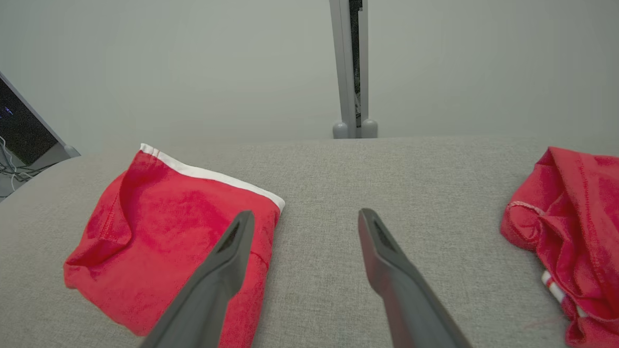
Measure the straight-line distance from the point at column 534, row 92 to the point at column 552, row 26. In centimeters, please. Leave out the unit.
12.4

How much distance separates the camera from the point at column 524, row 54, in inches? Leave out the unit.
19.6

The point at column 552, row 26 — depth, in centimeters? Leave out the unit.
46.1

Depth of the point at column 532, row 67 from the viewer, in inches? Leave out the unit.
20.0

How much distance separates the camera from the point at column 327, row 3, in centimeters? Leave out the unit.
51.4

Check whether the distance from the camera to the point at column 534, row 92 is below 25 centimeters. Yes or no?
no

